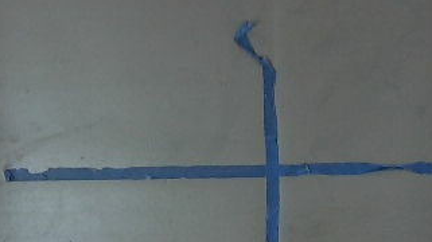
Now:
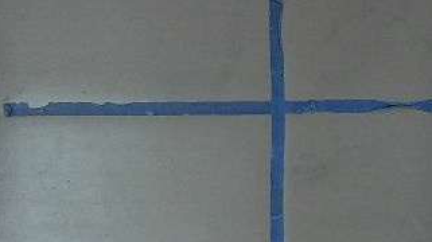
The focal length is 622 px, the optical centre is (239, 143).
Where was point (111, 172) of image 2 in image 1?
[111, 233]
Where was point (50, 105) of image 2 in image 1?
[50, 170]
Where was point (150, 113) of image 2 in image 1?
[147, 177]
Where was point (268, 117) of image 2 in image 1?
[263, 180]
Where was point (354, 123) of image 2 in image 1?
[347, 184]
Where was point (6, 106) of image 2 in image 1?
[6, 172]
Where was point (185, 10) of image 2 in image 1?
[179, 78]
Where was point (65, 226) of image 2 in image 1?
out of view
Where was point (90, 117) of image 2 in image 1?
[90, 182]
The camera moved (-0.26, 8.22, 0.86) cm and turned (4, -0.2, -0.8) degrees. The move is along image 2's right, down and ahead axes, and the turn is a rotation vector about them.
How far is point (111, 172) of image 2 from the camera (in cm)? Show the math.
Same point in image 1: (111, 233)
Lens distortion: small
With the camera's turn undone = (111, 233) rotated by (-4, 0.2, 0.8) degrees = (110, 276)
Parallax in y = 276 − 172 = 104 px
Pixels from centre = 276 − 143 = 133 px
Depth = (focal length × move down − pixels from centre × move ahead) ÷ parallax = (622 × 8.22 − 133 × 0.86) ÷ 104 = (5112.84 − 114.38) ÷ 104 = 4998.46 ÷ 104 = 48.1 cm
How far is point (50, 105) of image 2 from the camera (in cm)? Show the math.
Same point in image 1: (50, 170)
Lens distortion: small
With the camera's turn undone = (50, 170) rotated by (-4, 0.2, 0.8) degrees = (51, 211)
Parallax in y = 211 − 105 = 106 px
Pixels from centre = 211 − 143 = 68 px
Depth = (focal length × move down − pixels from centre × move ahead) ÷ parallax = (622 × 8.22 − 68 × 0.86) ÷ 106 = (5112.84 − 58.48) ÷ 106 = 5054.36 ÷ 106 = 47.7 cm
